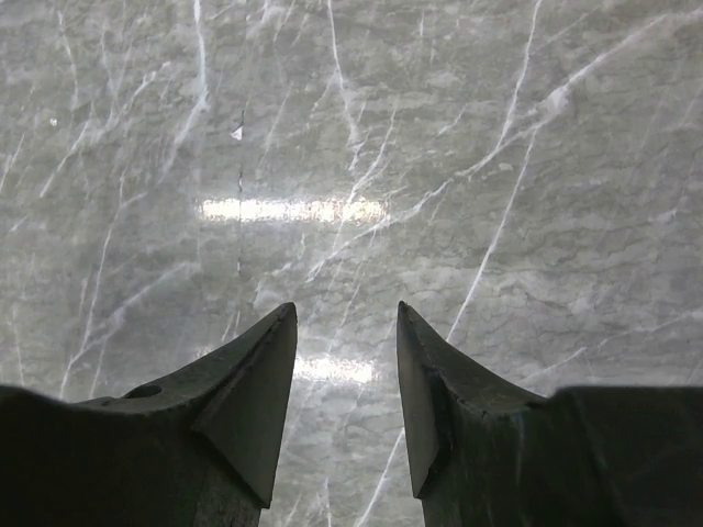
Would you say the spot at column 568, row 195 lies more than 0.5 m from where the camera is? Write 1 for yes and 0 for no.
0
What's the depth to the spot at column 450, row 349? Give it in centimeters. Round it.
10 cm
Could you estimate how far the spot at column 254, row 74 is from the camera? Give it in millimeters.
331 mm
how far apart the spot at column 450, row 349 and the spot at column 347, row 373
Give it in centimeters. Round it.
23 cm
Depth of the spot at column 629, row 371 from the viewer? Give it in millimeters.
284 mm
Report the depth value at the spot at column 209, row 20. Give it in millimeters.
338 mm
